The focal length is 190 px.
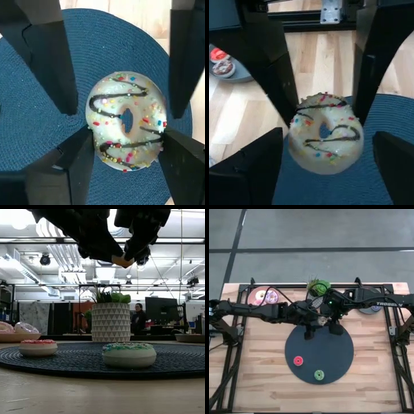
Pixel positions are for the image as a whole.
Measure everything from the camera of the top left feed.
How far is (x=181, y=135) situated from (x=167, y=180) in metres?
0.023

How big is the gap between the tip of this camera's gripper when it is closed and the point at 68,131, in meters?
0.205

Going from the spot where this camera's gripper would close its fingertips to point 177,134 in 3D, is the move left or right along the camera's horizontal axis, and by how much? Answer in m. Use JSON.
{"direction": "right", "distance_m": 0.020}

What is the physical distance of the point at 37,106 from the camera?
31.0cm

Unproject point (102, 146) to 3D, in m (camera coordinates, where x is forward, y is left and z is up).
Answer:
(0.092, 0.000, -0.022)

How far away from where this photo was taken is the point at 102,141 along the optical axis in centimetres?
9.2

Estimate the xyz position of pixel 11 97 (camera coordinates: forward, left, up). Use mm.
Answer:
(317, 153, 9)

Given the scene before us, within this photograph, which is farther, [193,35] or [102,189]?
[102,189]

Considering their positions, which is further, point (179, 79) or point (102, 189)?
point (102, 189)

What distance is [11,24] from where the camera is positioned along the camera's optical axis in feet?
0.241

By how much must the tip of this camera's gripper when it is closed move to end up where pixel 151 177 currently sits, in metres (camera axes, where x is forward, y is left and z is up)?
(0.164, -0.058, -0.094)

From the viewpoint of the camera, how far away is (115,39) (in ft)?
1.036

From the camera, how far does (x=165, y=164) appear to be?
90 millimetres

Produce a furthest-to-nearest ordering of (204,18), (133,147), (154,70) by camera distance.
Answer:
(154,70), (133,147), (204,18)

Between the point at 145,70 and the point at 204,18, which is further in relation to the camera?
the point at 145,70

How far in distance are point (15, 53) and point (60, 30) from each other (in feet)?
0.895

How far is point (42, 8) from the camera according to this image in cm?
8.1

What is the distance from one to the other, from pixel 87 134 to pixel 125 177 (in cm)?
21.7

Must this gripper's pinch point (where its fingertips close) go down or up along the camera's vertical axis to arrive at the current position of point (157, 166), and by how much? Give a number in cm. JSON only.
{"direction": "down", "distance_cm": 7.8}

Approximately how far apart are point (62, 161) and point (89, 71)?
0.258 m

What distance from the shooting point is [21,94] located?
1.036ft

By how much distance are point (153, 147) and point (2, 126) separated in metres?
0.290

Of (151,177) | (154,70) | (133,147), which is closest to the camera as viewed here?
(133,147)

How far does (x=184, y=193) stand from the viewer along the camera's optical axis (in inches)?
2.87

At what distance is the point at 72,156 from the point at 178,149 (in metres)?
0.044

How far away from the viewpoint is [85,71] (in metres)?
0.312

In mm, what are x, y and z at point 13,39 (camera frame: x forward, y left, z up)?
(77, 36, 26)
